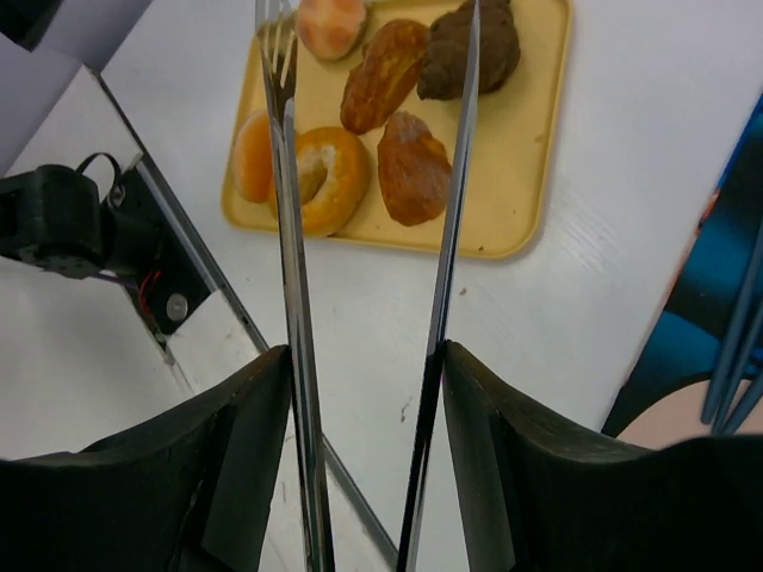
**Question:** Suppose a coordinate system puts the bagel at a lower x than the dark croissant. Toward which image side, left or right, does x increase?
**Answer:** right

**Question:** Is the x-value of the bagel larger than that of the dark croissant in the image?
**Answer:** no

